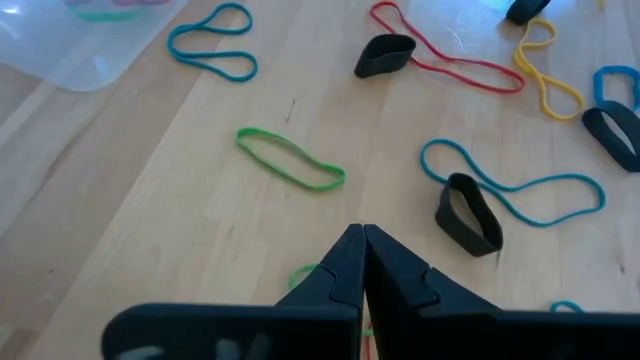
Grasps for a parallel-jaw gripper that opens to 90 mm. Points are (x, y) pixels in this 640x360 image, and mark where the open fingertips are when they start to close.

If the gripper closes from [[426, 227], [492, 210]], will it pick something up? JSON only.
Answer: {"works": true}

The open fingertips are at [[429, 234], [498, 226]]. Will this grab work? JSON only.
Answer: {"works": true}

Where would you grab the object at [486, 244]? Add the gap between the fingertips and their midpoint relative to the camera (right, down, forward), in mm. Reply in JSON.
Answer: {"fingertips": [[407, 208], [515, 229]], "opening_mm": 75, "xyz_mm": [92, 23, 212]}

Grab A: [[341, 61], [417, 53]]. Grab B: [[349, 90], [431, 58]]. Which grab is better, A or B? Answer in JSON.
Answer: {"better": "A", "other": "slips"}

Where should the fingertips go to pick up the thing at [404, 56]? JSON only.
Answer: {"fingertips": [[335, 65], [423, 51]]}

